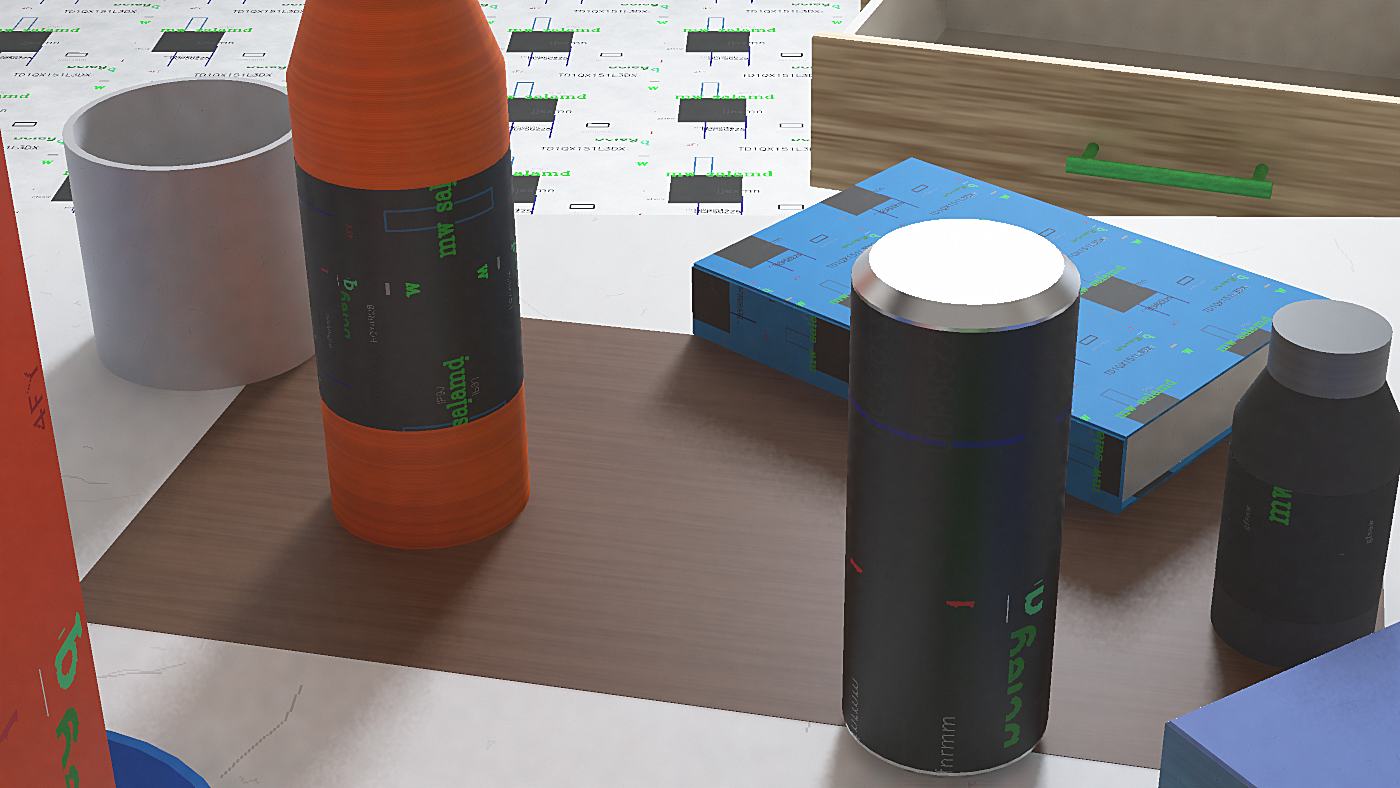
the bottle at <1309, 488> depth ... 590 mm.
viewer distance to the can at <955, 492> ... 534 mm.
the mug at <191, 232> distance to camera ... 732 mm.
the spot at pixel <791, 31> camera depth ... 3300 mm.
the spot at pixel <51, 64> depth ... 3226 mm.
depth order the spot at pixel <354, 346> vs the spot at pixel <944, 87> - farther ... The spot at pixel <944, 87>.
front-most of the spot at pixel <563, 273>, the spot at pixel <1334, 357> ... The spot at pixel <1334, 357>.
true distance the can at <955, 492> to the spot at pixel <944, 87> ... 979 mm.
